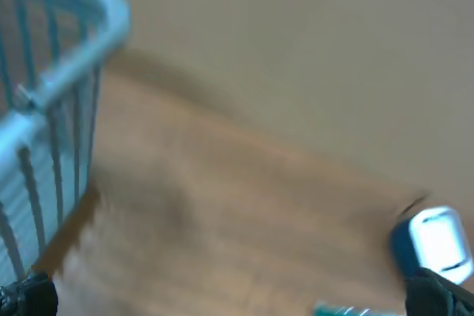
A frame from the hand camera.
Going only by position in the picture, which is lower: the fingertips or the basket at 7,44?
The fingertips.
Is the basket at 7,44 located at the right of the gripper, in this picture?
No.
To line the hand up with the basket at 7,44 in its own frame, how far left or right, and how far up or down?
Left: 25.4 cm / up: 3.4 cm.
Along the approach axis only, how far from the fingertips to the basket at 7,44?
33.3 cm.
